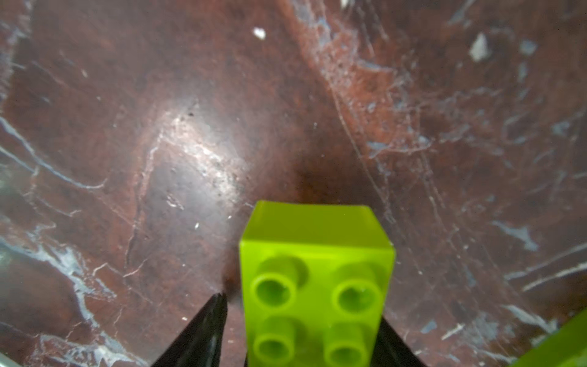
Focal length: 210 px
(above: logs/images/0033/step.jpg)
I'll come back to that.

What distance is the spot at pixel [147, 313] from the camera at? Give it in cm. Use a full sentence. Seen from the camera, the spot at pixel [147, 313] lies at a depth of 10.9 cm.
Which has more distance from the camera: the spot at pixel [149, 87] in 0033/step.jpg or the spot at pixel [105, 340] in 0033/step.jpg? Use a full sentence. Of the spot at pixel [105, 340] in 0033/step.jpg and the spot at pixel [149, 87] in 0033/step.jpg, the more distant from the viewpoint is the spot at pixel [105, 340] in 0033/step.jpg.
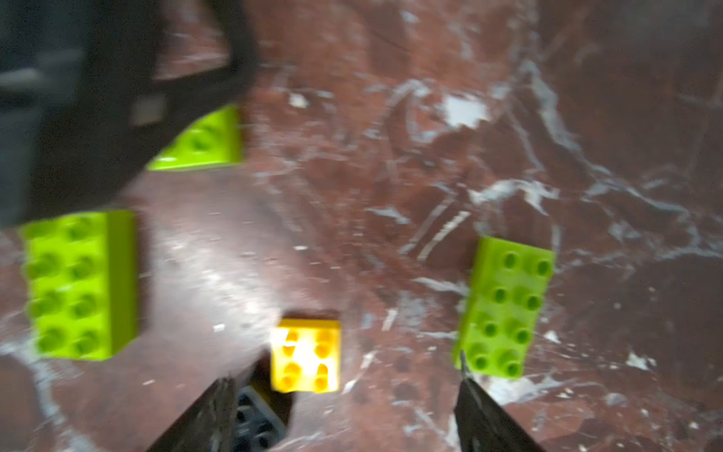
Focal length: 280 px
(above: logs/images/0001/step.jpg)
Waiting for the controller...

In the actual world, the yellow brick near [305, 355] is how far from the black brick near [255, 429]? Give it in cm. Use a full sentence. The segment joining the yellow brick near [305, 355] and the black brick near [255, 429] has a length of 3.9 cm.
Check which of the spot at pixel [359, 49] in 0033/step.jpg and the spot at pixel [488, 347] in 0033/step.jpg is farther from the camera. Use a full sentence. Depth comparison of the spot at pixel [359, 49] in 0033/step.jpg and the spot at pixel [488, 347] in 0033/step.jpg: the farther is the spot at pixel [488, 347] in 0033/step.jpg.
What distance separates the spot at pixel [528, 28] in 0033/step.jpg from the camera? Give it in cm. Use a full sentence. The camera is separated from the spot at pixel [528, 28] in 0033/step.jpg by 5.7 cm.
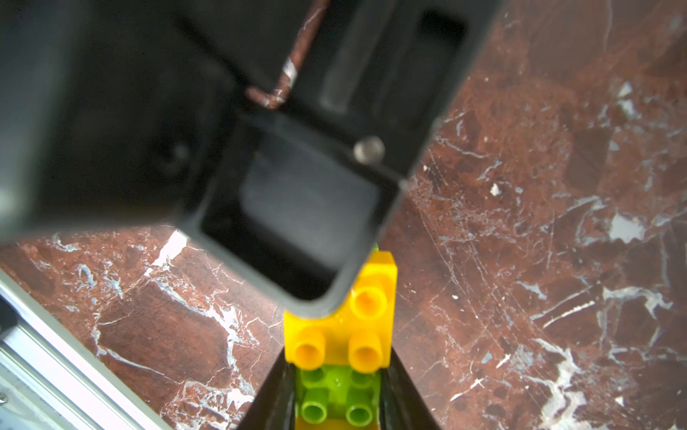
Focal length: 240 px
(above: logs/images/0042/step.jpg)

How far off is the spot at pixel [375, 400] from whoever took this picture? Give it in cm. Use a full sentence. The spot at pixel [375, 400] sits 8.2 cm from the camera.
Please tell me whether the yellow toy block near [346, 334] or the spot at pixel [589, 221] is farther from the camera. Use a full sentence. Given the yellow toy block near [346, 334] and the spot at pixel [589, 221], the farther one from the lens is the spot at pixel [589, 221].
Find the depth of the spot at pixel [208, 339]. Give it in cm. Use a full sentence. The spot at pixel [208, 339] has a depth from the camera of 17.1 cm.
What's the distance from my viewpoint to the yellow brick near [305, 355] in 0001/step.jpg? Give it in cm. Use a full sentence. The depth of the yellow brick near [305, 355] in 0001/step.jpg is 14.0 cm.
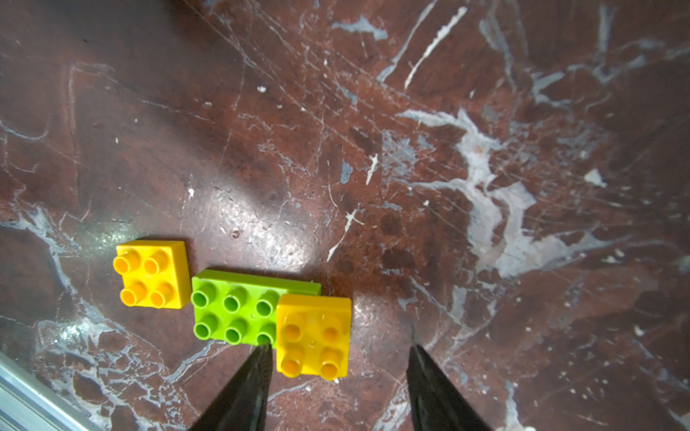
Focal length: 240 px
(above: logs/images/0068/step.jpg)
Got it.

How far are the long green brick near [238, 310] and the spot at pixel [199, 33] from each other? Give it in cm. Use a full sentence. The long green brick near [238, 310] and the spot at pixel [199, 33] are 11.7 cm apart.
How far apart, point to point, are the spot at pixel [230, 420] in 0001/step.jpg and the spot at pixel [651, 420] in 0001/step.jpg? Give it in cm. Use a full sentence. The vector from the spot at pixel [230, 420] in 0001/step.jpg to the spot at pixel [651, 420] in 0001/step.jpg has a length of 22.4 cm.
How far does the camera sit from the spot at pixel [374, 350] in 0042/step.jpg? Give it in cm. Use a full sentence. Measured from the camera, the spot at pixel [374, 350] in 0042/step.jpg is 7.6 cm away.
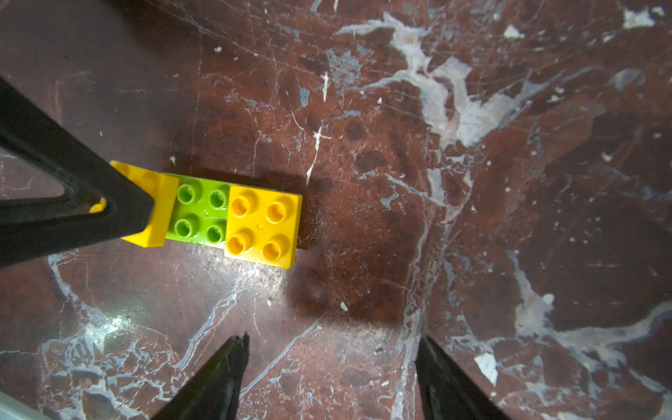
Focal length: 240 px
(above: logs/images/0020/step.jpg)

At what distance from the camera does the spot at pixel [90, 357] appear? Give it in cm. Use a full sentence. The spot at pixel [90, 357] is at a depth of 14.6 cm.
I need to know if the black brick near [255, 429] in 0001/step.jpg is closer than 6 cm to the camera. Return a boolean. False
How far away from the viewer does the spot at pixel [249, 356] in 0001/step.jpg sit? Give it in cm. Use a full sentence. The picture puts the spot at pixel [249, 356] in 0001/step.jpg at a depth of 14.9 cm.
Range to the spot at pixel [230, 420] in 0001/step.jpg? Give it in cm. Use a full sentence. In camera coordinates, the spot at pixel [230, 420] in 0001/step.jpg has a depth of 9.0 cm.
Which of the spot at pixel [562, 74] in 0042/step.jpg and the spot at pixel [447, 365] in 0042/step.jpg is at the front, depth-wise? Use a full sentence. In the comparison between the spot at pixel [562, 74] in 0042/step.jpg and the spot at pixel [447, 365] in 0042/step.jpg, the closer to the camera is the spot at pixel [562, 74] in 0042/step.jpg.
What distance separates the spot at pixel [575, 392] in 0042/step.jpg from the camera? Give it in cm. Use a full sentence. The distance between the lens and the spot at pixel [575, 392] in 0042/step.jpg is 16.6 cm.
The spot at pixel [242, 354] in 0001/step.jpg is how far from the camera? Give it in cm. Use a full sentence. The spot at pixel [242, 354] in 0001/step.jpg is at a depth of 14.8 cm.
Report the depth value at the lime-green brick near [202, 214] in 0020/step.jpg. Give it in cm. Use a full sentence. The camera sees the lime-green brick near [202, 214] in 0020/step.jpg at a depth of 11.4 cm.
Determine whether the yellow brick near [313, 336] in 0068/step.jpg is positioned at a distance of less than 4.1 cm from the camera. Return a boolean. False
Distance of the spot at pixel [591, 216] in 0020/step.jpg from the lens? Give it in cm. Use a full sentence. The distance between the lens and the spot at pixel [591, 216] in 0020/step.jpg is 11.0 cm.
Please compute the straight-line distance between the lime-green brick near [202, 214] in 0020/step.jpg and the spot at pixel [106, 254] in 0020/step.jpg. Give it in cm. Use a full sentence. The lime-green brick near [202, 214] in 0020/step.jpg and the spot at pixel [106, 254] in 0020/step.jpg are 7.6 cm apart.
